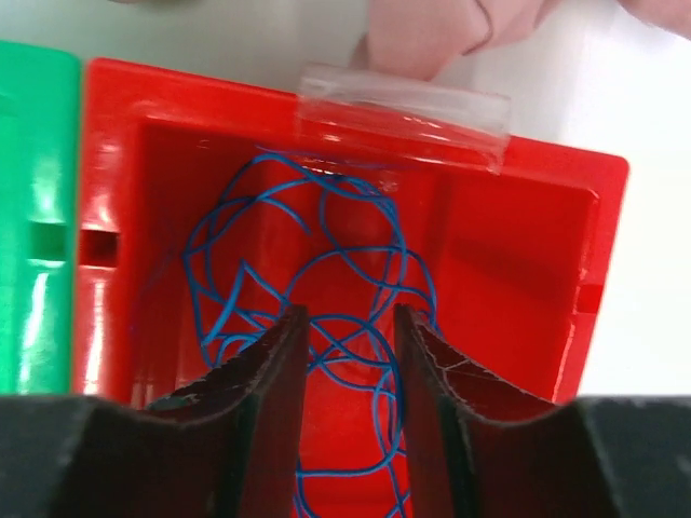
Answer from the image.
point 513,25 range from camera ... 12.7cm.
point 574,477 range from camera ... 3.6cm.
point 687,248 range from camera ... 21.1cm.
point 275,135 range from camera ... 9.4cm.
point 677,142 range from camera ... 19.9cm.
point 567,263 range from camera ... 11.7cm.
point 574,101 depth (from camera) ... 18.6cm.
